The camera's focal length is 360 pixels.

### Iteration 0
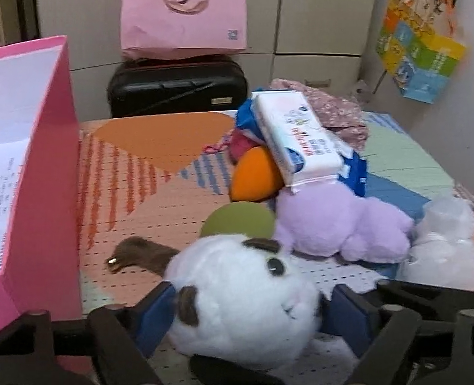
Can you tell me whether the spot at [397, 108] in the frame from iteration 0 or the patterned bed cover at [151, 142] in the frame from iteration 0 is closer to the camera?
patterned bed cover at [151, 142] in the frame from iteration 0

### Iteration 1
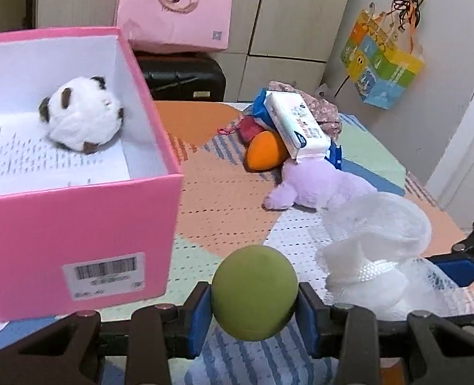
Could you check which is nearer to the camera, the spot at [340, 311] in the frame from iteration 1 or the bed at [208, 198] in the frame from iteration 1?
spot at [340, 311] in the frame from iteration 1
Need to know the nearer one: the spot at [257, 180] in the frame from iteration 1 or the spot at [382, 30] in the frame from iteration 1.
spot at [257, 180] in the frame from iteration 1
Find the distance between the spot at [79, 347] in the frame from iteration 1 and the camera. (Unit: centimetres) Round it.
7
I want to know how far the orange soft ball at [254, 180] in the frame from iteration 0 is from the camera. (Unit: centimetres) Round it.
27
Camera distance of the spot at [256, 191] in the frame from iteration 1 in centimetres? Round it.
36
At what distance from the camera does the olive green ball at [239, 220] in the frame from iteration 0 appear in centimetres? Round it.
21
